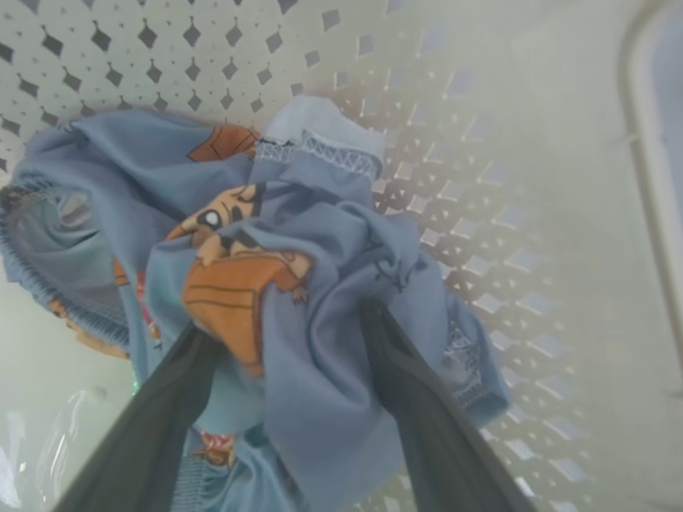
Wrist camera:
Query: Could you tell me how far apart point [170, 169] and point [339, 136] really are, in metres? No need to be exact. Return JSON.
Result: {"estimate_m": 0.06}
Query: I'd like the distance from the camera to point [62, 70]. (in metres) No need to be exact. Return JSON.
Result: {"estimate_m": 0.09}
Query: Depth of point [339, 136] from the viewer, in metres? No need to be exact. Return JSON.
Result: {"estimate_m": 0.11}
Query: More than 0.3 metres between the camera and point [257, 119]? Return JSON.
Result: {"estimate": false}
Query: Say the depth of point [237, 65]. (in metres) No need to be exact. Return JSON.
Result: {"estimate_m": 0.11}
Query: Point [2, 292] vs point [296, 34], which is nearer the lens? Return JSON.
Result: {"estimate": "point [296, 34]"}
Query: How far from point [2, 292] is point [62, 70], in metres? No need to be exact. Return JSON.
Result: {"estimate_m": 0.11}
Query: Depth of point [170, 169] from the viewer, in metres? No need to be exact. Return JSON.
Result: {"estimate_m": 0.12}
